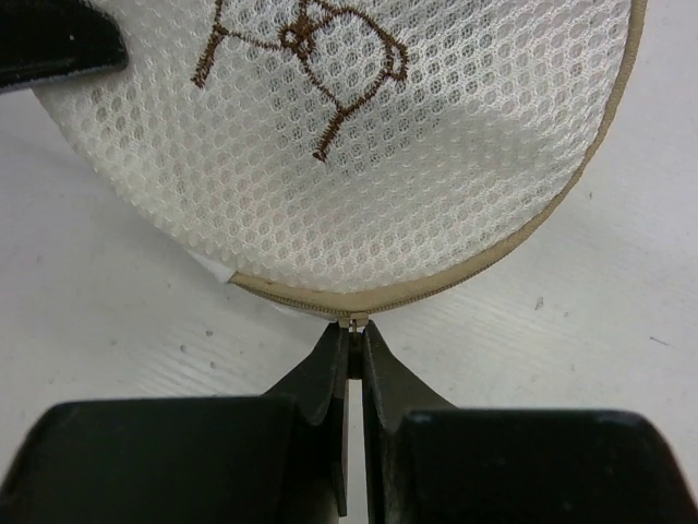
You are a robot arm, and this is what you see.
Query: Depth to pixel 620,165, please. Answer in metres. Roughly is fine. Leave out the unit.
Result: 0.23
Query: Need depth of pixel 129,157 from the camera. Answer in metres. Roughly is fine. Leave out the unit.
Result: 0.12
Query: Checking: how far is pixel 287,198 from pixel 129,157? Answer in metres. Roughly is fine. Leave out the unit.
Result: 0.04
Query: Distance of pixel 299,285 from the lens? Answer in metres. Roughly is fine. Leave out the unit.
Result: 0.13
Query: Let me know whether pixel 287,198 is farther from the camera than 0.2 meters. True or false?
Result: False.
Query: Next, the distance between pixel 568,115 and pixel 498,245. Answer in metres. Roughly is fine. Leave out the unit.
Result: 0.04
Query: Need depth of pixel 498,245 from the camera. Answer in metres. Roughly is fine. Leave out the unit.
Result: 0.13
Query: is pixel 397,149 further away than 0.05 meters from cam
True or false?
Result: True.
